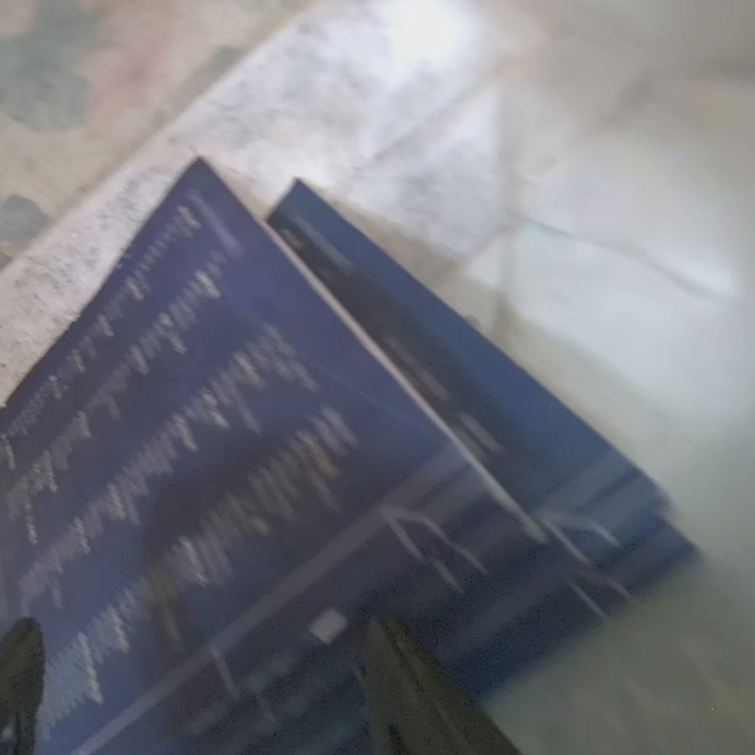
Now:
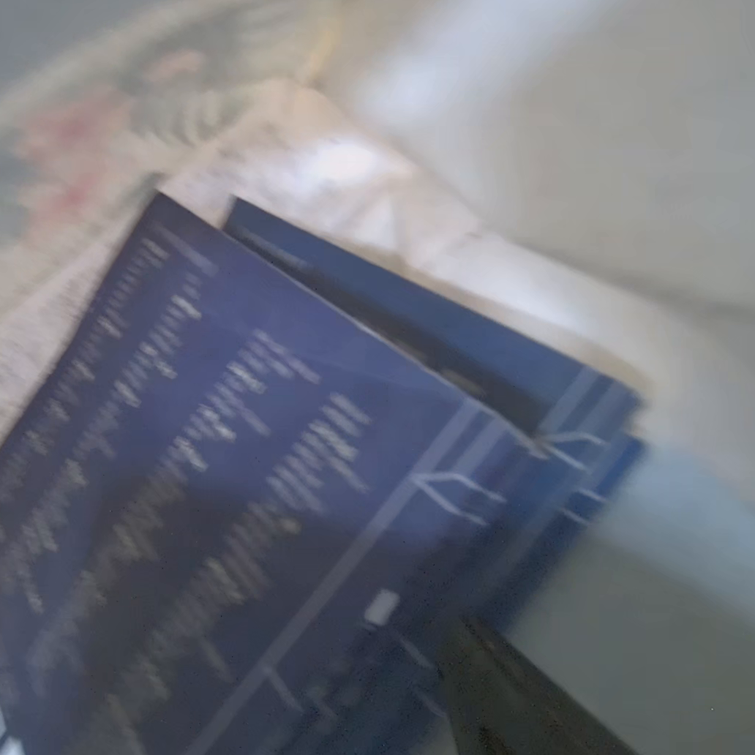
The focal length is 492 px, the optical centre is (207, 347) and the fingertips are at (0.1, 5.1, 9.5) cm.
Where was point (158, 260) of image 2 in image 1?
[189, 229]
